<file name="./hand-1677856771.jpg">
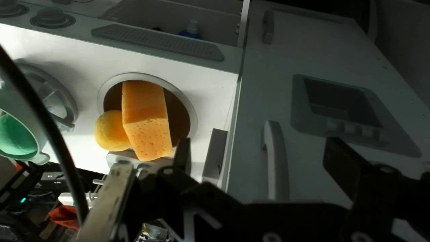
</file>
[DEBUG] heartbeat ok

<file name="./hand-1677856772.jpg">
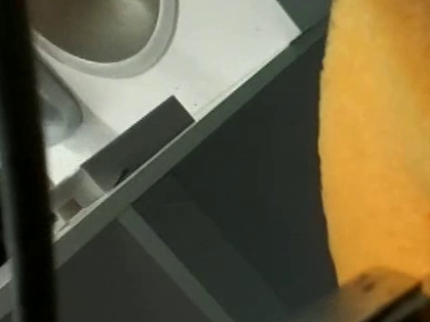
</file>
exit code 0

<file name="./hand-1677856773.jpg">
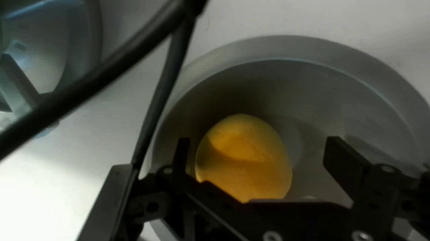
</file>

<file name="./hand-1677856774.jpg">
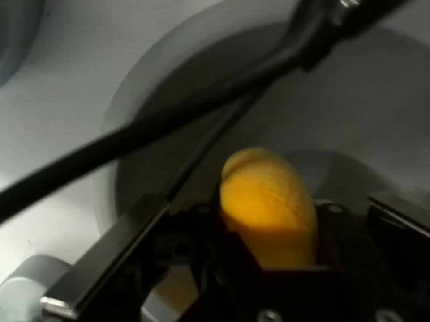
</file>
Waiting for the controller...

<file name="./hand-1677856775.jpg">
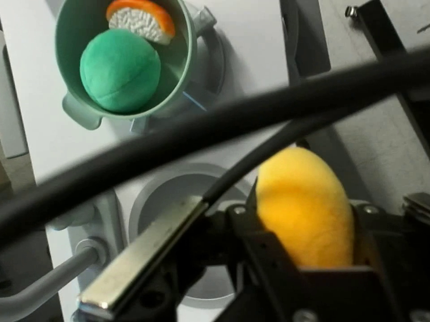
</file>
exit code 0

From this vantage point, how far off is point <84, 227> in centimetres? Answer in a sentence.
The distance between the camera and point <84, 227> comes out to 37.2 centimetres.
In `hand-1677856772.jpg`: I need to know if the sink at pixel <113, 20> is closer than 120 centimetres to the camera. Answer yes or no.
yes
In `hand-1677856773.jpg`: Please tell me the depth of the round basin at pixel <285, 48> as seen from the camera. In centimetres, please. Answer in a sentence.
Measured from the camera, the round basin at pixel <285, 48> is 12.1 centimetres away.
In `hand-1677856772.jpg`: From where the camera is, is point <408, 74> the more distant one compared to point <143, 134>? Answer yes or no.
no
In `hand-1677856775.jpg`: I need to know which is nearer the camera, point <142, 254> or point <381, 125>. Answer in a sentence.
Comparing point <142, 254> with point <381, 125>, the nearer to the camera is point <142, 254>.
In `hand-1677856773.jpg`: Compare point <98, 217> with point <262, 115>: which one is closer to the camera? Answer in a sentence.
In the depth comparison of point <98, 217> and point <262, 115>, the closer one is point <98, 217>.
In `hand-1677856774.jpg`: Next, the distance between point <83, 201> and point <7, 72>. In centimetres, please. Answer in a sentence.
In the real scene, point <83, 201> and point <7, 72> are separated by 6.2 centimetres, point to point.
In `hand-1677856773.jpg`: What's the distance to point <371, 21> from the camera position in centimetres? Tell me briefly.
Point <371, 21> lies at roughly 10.9 centimetres from the camera.
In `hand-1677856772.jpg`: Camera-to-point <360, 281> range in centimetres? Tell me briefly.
Point <360, 281> has a depth from the camera of 12.5 centimetres.
